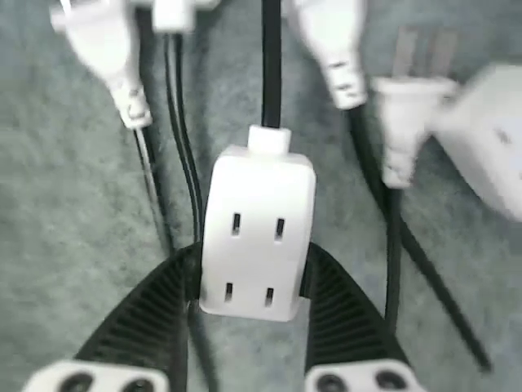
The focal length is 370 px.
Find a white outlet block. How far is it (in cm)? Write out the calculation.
Position in the image: (256, 245)
Edges: (246, 317), (270, 128)
Span in pixels = √((270 − 246)² + (317 − 128)²) = 191 px
Real span ≈ 6.0 cm
Distance from the camera = focal length × real span ÷ span in pixels = 370 × 6.0 ÷ 191 = 11.6 cm
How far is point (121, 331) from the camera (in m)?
0.09
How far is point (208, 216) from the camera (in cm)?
11.3
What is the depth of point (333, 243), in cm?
15.8
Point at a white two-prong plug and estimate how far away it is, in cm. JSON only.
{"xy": [408, 105], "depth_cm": 13.0}
